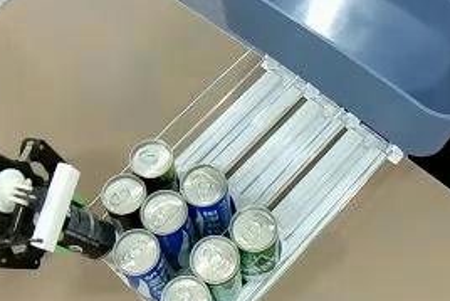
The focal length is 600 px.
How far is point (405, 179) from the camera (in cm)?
79.8
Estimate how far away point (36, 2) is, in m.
0.98
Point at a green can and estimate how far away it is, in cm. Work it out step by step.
Pixel: (254, 229)
Edge pixels: (237, 246), (279, 234)
Span in pixels = √((279 − 237)² + (246 − 234)²) = 44 px
Physical span ≈ 4.6 cm
Depth = focal length × physical span / span in pixels = 600 × 4.6 / 44 = 62.7 cm
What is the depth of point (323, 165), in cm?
80.8
